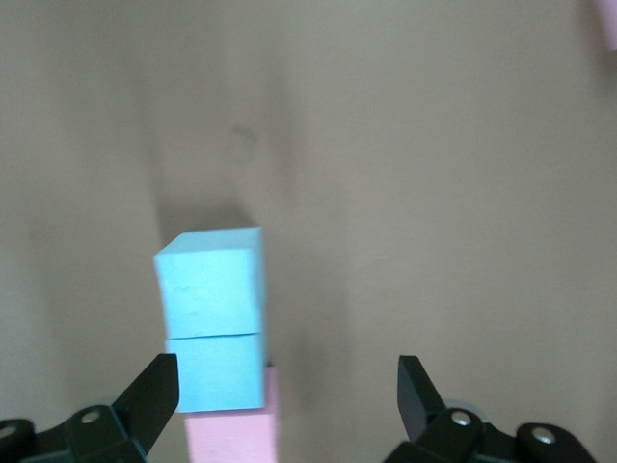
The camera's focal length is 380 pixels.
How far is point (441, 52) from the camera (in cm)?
26.9
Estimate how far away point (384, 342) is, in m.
0.32
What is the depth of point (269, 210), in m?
0.29
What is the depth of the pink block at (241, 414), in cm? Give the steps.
True size ≈ 6.5 cm
Endpoints: (186, 414), (278, 414)
Size in the image = 278 - 186 = 92 px
Distance = focal length · true size / size in the image = 380 · 6.5 / 92 = 26.8 cm
